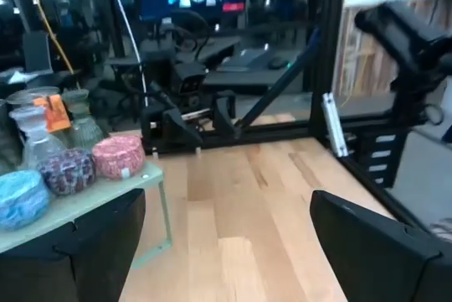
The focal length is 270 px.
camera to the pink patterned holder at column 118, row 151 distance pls 32.9 cm
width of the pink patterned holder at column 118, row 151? 5.9 cm
